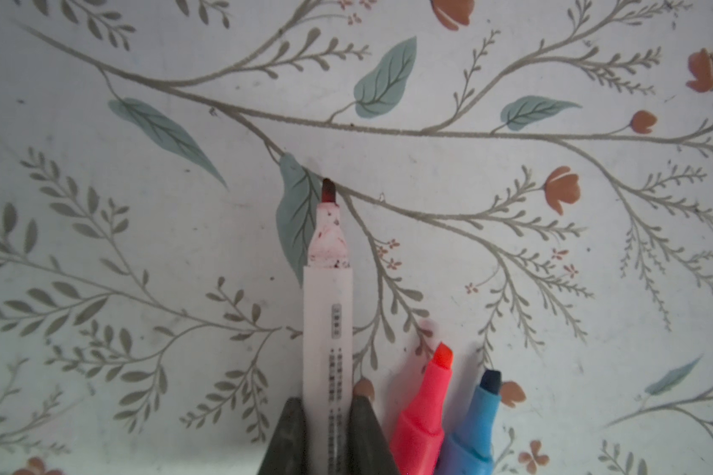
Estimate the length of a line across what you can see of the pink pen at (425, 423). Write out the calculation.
Physical size ≈ 1.4 cm
Endpoints: (399, 415), (442, 429)
Size in the image = √((442 - 399)² + (429 - 415)²) = 45 px
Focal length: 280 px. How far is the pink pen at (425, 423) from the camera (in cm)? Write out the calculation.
Depth = focal length × physical size / size in the image = 280 × 1.4 / 45 = 8.7 cm
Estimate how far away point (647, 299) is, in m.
0.112
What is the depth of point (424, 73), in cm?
9.9
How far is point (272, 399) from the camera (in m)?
0.098
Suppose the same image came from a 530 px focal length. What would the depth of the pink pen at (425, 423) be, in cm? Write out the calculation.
Depth = focal length × physical size / size in the image = 530 × 1.4 / 45 = 16.5 cm
